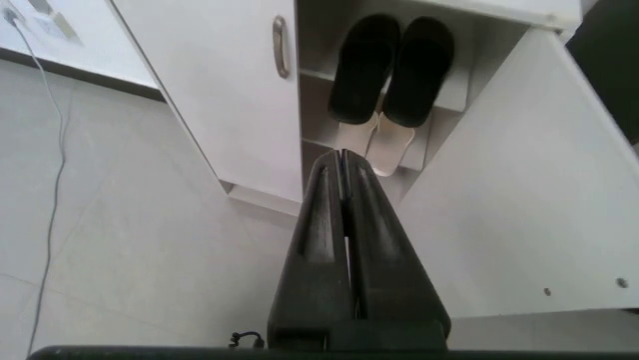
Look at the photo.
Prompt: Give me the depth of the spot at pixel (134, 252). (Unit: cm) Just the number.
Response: 105

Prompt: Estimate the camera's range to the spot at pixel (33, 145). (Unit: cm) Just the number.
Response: 124

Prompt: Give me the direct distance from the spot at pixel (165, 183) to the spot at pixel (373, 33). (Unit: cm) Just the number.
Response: 90

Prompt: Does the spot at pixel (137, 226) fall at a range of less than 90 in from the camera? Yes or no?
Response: Yes.

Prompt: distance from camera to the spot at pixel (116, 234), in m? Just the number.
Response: 1.08

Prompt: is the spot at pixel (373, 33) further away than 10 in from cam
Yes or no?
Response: Yes.

